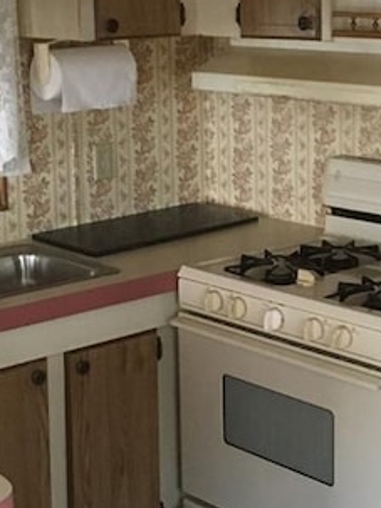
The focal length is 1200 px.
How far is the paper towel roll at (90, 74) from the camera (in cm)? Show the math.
Edges: (29, 79), (137, 77)
Actual size ≈ 31.8 cm
Size in the image = √((137 − 29)² + (79 − 77)²) = 108 px
Distance from the camera = focal length × actual size ÷ size in the image = 1200 × 31.8 ÷ 108 = 353.3 cm
